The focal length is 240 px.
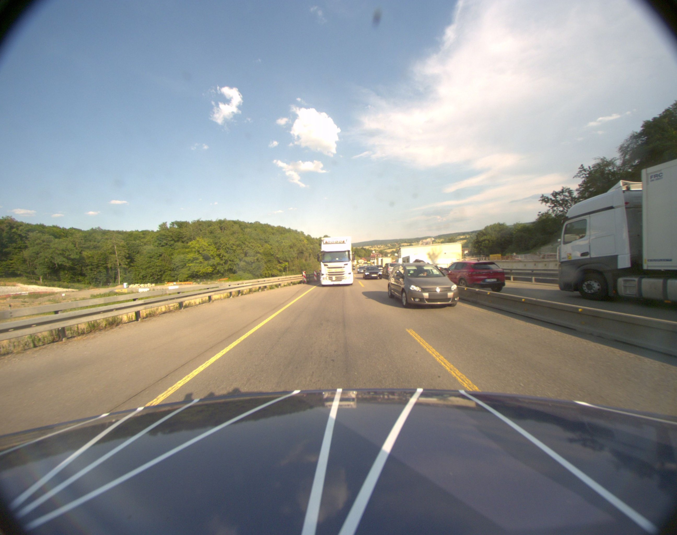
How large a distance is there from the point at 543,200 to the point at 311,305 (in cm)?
10175

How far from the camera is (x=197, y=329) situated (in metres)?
6.68

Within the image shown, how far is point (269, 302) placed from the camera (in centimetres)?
1156

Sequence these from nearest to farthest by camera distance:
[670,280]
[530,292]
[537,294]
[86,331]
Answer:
[86,331] → [670,280] → [537,294] → [530,292]

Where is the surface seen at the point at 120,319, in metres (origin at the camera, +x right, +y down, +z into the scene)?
(-6.02, 1.34, 6.51)

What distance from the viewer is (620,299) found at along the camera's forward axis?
752 centimetres

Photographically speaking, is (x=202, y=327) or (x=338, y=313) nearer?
(x=202, y=327)

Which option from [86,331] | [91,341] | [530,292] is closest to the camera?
[91,341]

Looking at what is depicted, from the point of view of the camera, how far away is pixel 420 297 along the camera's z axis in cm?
839

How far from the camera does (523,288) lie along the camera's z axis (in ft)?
43.8

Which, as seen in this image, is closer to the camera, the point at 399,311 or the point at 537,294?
the point at 399,311

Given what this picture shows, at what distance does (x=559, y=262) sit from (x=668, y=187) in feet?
12.5

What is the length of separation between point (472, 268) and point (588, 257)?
3800 mm

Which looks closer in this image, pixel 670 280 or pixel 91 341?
pixel 91 341

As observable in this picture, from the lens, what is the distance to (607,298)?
314 inches

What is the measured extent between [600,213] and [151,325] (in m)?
15.2

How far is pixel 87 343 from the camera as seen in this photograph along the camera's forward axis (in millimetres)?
5639

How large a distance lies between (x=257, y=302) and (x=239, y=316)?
3240mm

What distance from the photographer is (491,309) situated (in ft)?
25.2

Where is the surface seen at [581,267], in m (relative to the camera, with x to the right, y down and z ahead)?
(8.82, -0.11, 8.67)

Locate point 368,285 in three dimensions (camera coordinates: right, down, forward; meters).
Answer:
(2.25, 1.20, 18.84)

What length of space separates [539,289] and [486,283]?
5.04m

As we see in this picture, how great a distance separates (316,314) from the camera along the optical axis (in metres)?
8.22
